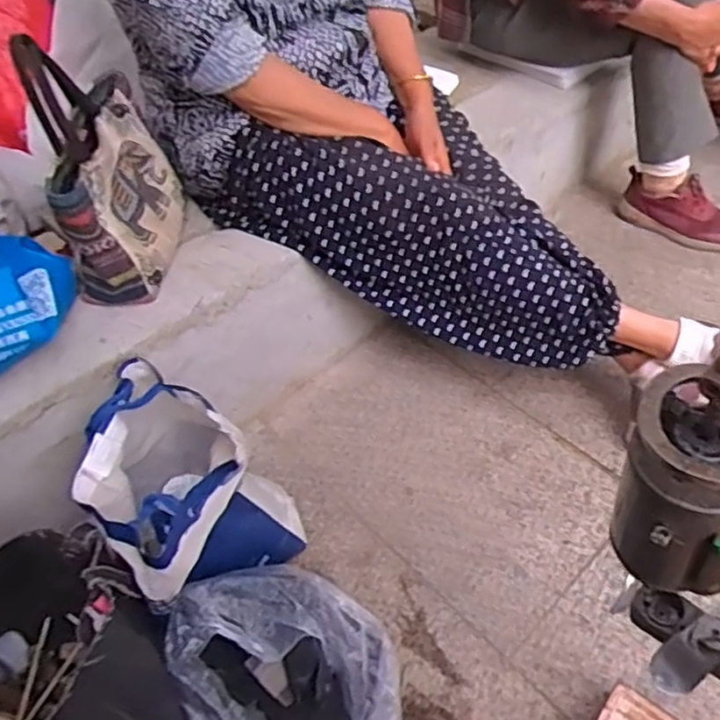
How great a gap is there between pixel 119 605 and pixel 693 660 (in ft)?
1.894

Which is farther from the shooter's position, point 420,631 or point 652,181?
point 652,181

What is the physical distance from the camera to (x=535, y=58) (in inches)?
52.48

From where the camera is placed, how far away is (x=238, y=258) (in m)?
1.086

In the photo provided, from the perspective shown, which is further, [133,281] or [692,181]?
[692,181]

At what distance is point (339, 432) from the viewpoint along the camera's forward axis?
46.25 inches

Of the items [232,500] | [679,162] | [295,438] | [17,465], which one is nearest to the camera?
[232,500]

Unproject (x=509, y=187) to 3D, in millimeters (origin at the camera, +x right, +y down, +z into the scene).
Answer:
(229, -266, 1024)

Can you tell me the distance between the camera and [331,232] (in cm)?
102.3

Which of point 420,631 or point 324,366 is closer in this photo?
point 420,631

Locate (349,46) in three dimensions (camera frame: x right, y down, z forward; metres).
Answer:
(-0.015, -0.462, 0.997)

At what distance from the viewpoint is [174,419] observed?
97.5 centimetres

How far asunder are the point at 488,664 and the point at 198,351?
24.06 inches

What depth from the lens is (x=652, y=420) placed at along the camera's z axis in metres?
0.278

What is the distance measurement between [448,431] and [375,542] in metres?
0.218

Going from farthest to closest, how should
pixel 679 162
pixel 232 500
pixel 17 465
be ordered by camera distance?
1. pixel 679 162
2. pixel 17 465
3. pixel 232 500

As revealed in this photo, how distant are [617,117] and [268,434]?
1.040 metres

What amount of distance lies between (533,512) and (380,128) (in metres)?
0.602

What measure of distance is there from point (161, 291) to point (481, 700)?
0.710m

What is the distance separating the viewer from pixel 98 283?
1017 mm

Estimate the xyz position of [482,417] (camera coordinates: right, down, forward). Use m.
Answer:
(0.205, 0.095, 1.130)

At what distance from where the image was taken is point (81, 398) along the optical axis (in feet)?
3.218

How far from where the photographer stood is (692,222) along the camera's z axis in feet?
4.318
